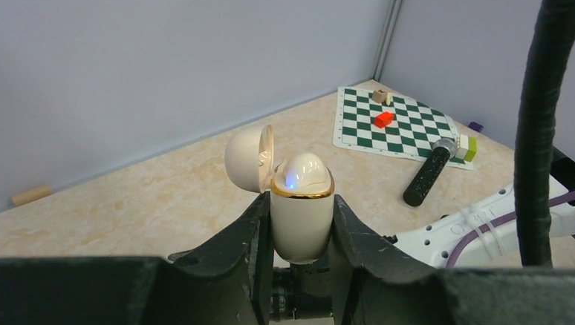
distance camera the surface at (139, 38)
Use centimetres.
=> 56.1
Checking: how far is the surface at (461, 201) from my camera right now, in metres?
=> 0.642
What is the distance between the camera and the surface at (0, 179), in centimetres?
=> 53.5
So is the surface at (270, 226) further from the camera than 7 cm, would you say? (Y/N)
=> Y.
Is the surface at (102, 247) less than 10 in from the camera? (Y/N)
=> N.
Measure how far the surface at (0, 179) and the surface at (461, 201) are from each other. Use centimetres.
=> 83.2
